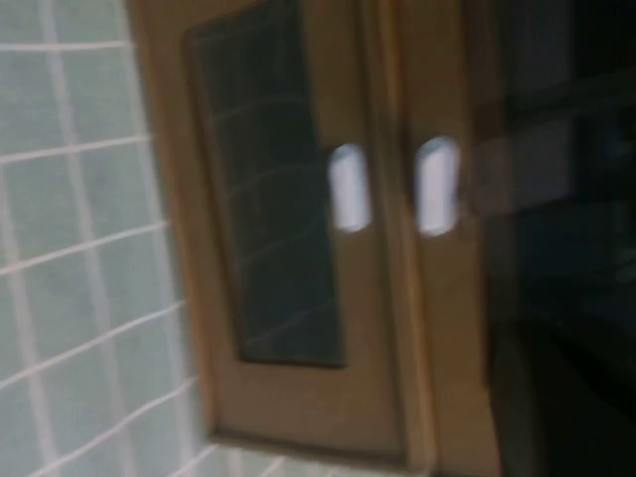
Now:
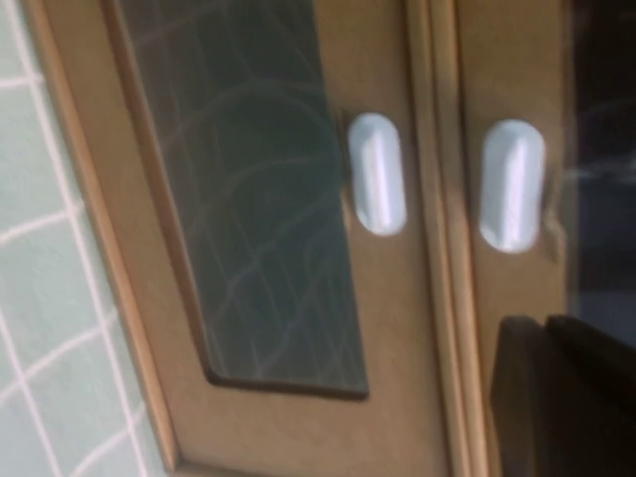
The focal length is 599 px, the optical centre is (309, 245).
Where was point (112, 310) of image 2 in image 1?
[175, 303]
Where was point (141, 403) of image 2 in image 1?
[192, 377]
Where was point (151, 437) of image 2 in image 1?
[201, 406]
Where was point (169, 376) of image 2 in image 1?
[214, 357]
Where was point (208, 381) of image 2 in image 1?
[240, 358]
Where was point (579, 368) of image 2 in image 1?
on the gripper
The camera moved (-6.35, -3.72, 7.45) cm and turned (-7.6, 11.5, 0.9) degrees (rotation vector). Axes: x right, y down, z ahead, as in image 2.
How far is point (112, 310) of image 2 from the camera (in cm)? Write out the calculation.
Match in image 1: (175, 303)
Lens distortion: small
With the camera's turn undone = (175, 303) rotated by (7.6, -11.5, -0.9) degrees = (42, 228)
Disparity in y = 228 - 310 = -82 px
Pixels from centre = 228 - 245 = -17 px
Depth = (focal length * move down - pixels from centre * move ahead) / disparity = (599 * (-3.72) - (-17) * 7.45) / (-82) = (-2228.28 - (-126.65)) / (-82) = -2101.63 / (-82) = 25.6 cm
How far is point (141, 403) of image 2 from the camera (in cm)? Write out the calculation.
Match in image 1: (192, 377)
Lens distortion: small
With the camera's turn undone = (192, 377) rotated by (7.6, -11.5, -0.9) degrees = (66, 304)
Disparity in y = 304 - 403 = -99 px
Pixels from centre = 304 - 245 = 59 px
Depth = (focal length * move down - pixels from centre * move ahead) / disparity = (599 * (-3.72) - 59 * 7.45) / (-99) = (-2228.28 - 439.55) / (-99) = -2667.83 / (-99) = 26.9 cm
